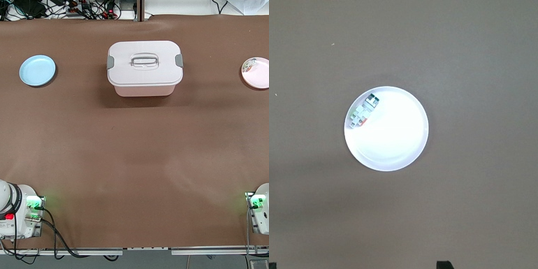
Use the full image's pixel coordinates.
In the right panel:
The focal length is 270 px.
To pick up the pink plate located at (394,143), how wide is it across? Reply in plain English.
Best guess: 18.5 centimeters.
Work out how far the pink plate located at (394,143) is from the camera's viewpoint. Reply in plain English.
About 60.7 centimeters.
